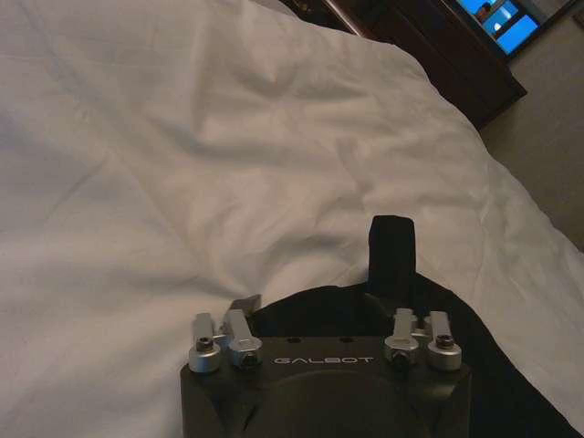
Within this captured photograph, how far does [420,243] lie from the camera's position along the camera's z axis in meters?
0.40

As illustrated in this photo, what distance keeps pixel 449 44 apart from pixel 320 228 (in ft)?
8.97

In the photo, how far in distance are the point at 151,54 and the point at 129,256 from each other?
0.15 m

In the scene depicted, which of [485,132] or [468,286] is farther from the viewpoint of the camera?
[485,132]

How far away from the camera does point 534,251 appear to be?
753 millimetres

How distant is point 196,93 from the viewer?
0.27 m

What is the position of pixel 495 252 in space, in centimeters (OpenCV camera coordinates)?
(29.4, 4.0, 53.0)

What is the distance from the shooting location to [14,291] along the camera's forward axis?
13.8 cm

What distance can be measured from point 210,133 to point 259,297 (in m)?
0.13

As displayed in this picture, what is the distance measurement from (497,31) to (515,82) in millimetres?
584

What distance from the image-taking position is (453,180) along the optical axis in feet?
2.11

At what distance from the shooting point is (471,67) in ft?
8.11

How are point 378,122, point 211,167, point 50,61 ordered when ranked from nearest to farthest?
point 50,61, point 211,167, point 378,122

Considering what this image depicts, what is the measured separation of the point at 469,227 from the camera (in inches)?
20.61

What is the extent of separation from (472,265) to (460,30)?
2560 mm

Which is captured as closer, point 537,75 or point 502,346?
point 502,346

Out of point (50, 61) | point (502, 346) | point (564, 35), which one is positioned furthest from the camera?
point (564, 35)

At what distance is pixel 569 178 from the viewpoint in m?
2.87

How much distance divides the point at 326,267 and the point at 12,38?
0.22m

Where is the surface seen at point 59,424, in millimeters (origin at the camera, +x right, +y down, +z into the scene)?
(-83, 70, 126)

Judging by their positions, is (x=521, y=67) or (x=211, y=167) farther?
(x=521, y=67)

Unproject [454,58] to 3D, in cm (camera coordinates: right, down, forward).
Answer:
(111.0, -115.7, 249.4)

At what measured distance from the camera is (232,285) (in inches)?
8.05
